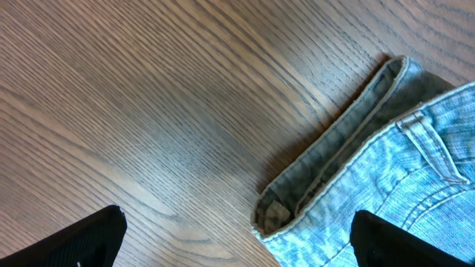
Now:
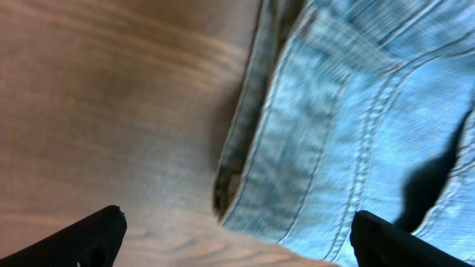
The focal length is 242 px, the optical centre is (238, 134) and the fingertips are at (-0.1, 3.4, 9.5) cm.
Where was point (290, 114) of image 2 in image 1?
[362, 179]
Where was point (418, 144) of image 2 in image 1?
[448, 248]
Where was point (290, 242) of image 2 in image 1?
out of view
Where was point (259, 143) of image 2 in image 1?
[328, 190]
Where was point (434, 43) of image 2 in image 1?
out of view
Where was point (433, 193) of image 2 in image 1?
out of view
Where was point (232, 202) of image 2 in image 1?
[285, 228]
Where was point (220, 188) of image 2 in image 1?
[261, 207]
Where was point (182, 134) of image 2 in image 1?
[250, 150]
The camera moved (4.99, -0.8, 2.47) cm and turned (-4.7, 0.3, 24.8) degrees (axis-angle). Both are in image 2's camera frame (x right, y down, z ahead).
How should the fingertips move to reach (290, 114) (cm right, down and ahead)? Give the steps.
In image 1: (362, 179)
Lens distortion: small
Without the rotation = (362, 179) rotated by (4.7, -0.3, -24.8) degrees = (363, 104)
Disparity in x = 363 - 290 = 73 px
Pixels from centre = 363 - 238 = 125 px
Depth = (focal length × move right - pixels from centre × move ahead) / disparity = (242 × 4.99 - 125 × 2.47) / 73 = (1207.58 - 308.75) / 73 = 898.83 / 73 = 12.3 cm
Right of the camera = (x - centre x) × depth / focal length = (290 - 238) × 12.3 / 242 = 2.6 cm
Down from the camera = (y - centre y) × depth / focal length = (114 - 134) × 12.3 / 242 = -1.0 cm
From the fingertips = (right, down, depth) - fingertips = (2.6, -1.0, 12.3) - (-0.1, 3.4, 9.5) = (2.7, -4.4, 2.8) cm
Between the fingers? no
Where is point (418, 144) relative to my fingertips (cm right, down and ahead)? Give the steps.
In image 1: (448, 248)
Lens distortion: small
Without the rotation = (448, 248) rotated by (4.7, -0.3, -24.8) degrees = (466, 130)
Disparity in x = 466 - 418 = 48 px
Pixels from centre = 466 - 238 = 228 px
Depth = (focal length × move right - pixels from centre × move ahead) / disparity = (242 × 4.99 - 228 × 2.47) / 48 = (1207.58 - 563.16) / 48 = 644.42 / 48 = 13.4 cm
Right of the camera ≈ 10.1 cm
Down from the camera ≈ 0.6 cm
From the fingertips = (right, down, depth) - fingertips = (10.1, 0.6, 13.4) - (-0.1, 3.4, 9.5) = (10.2, -2.8, 3.9) cm
Between the fingers? no
